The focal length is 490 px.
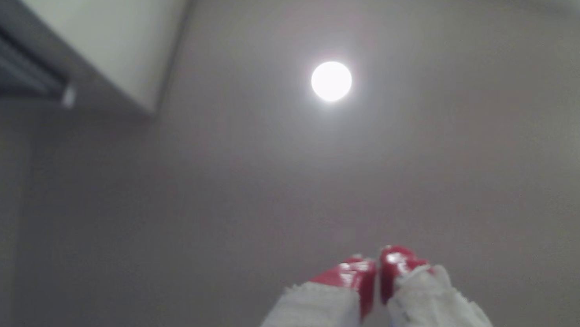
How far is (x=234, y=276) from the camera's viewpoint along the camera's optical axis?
95.6 cm

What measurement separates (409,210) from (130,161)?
0.60 meters

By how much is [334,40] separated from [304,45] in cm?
6.6

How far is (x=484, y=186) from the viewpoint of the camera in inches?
37.77

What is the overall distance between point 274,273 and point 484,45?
689mm

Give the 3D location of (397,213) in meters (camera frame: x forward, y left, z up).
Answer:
(0.958, -0.215, -0.100)

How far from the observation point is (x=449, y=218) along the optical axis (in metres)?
0.95

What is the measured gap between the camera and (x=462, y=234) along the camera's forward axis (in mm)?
942

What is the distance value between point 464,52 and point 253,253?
63.7 centimetres

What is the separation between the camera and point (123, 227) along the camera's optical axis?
0.99 meters

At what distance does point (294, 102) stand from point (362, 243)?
0.32 meters

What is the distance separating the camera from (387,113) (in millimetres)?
1002

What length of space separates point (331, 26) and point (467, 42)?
1.028 feet

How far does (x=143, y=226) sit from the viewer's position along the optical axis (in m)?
0.99

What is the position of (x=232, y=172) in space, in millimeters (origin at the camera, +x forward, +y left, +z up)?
(997, 119, -19)

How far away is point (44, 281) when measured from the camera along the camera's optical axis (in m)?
0.98

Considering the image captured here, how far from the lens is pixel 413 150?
98.3 cm

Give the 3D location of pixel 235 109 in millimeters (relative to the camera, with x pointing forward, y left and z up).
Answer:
(1023, 116, 114)
